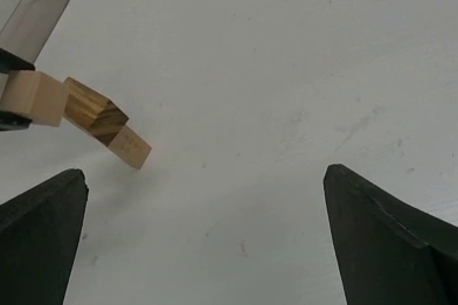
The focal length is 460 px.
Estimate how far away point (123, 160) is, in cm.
44.0
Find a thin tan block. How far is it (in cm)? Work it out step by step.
Position in the image: (35, 96)
Edge pixels: (5, 86), (65, 106)
Size in the image = sqrt((65 - 5)**2 + (106 - 86)**2) = 63 px
Actual size ~ 4.0 cm
Depth = focal length * actual size / size in the image = 460 * 4.0 / 63 = 29.2 cm
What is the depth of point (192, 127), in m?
0.442
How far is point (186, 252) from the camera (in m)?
0.379
